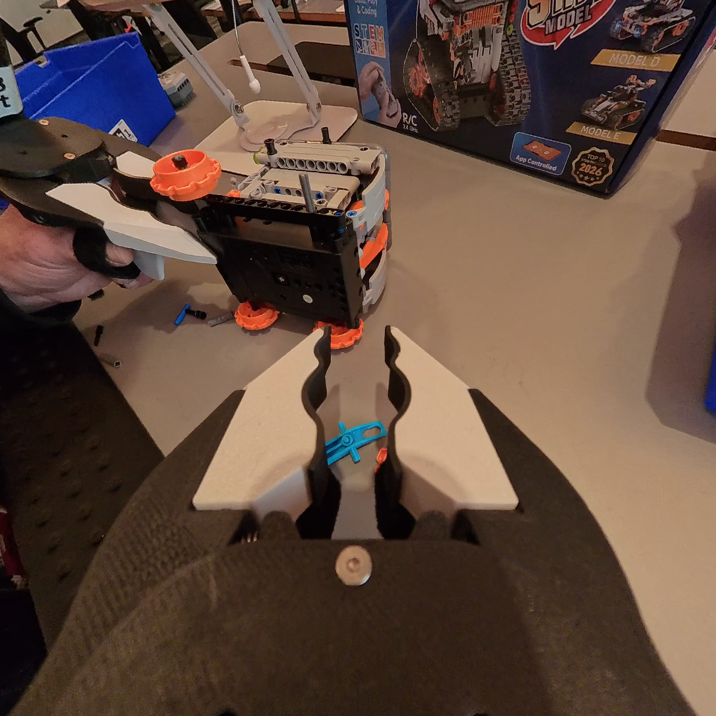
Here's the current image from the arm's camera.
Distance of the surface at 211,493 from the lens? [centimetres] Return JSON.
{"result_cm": 6.4}

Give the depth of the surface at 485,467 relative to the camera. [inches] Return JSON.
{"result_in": 2.8}

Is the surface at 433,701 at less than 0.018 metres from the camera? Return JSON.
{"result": false}

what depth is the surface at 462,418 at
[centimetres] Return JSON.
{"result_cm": 8.3}

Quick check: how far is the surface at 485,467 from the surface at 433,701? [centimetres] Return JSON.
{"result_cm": 4.2}

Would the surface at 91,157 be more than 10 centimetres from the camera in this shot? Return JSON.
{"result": true}

